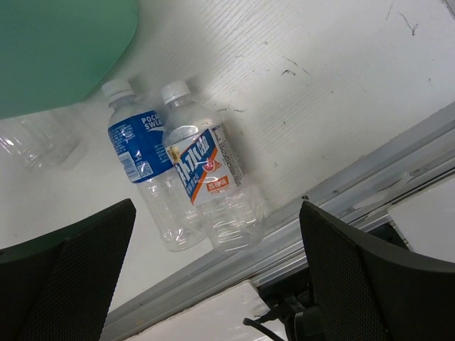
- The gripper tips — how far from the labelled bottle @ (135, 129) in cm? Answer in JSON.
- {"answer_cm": 18.7}
